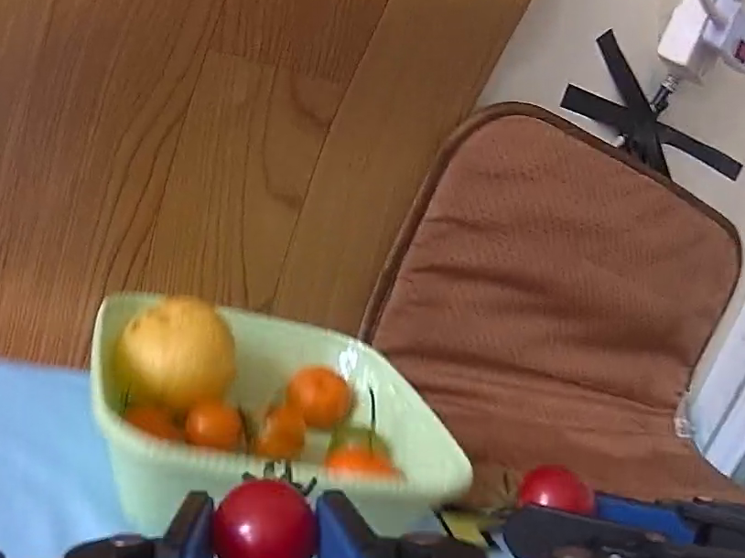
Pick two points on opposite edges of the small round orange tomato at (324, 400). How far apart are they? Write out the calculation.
Physical size: about 3.9 cm
Edges: (297, 371), (342, 419)
Size in pixels = sqrt((342 - 297)^2 + (419 - 371)^2) = 66 px
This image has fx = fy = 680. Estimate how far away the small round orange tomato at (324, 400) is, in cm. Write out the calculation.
Depth = focal length * physical size / size in pixels = 680 * 3.9 / 66 = 40.2 cm
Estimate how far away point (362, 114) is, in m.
0.404
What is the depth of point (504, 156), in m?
0.431
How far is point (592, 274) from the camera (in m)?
0.489
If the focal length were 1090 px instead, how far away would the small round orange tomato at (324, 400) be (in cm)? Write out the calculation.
Depth = focal length * physical size / size in pixels = 1090 * 3.9 / 66 = 64.4 cm
